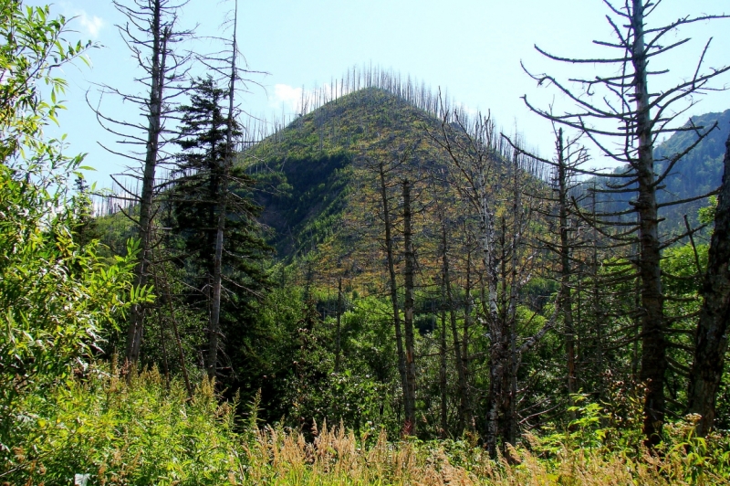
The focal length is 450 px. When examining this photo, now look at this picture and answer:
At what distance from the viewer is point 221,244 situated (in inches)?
530

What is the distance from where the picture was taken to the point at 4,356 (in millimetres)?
2740

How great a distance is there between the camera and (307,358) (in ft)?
67.7

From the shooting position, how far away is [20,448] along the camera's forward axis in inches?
108

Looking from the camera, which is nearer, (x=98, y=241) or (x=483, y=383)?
(x=98, y=241)

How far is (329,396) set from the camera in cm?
1498

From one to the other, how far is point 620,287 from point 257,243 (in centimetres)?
1555

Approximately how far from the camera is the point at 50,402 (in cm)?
400

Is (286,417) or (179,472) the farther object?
(286,417)

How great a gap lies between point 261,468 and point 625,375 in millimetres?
4413

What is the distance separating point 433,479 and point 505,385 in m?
5.30

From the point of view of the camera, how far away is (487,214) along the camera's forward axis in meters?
7.89

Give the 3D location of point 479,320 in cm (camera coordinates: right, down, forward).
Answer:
(219, 147, 864)

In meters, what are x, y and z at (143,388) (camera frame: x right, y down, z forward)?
(-2.78, 1.83, 5.67)

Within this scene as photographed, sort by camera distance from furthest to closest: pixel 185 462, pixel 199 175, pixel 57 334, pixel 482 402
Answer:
pixel 482 402, pixel 199 175, pixel 185 462, pixel 57 334

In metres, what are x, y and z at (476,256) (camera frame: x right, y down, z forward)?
(3.58, 0.42, 14.50)

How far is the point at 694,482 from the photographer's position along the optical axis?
3166mm

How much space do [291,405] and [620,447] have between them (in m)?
15.3

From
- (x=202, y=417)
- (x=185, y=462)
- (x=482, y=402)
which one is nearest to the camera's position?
(x=185, y=462)

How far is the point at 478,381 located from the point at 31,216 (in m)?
29.3

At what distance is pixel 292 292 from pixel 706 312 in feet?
97.9

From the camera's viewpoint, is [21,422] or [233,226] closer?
[21,422]

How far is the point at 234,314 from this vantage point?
1931cm
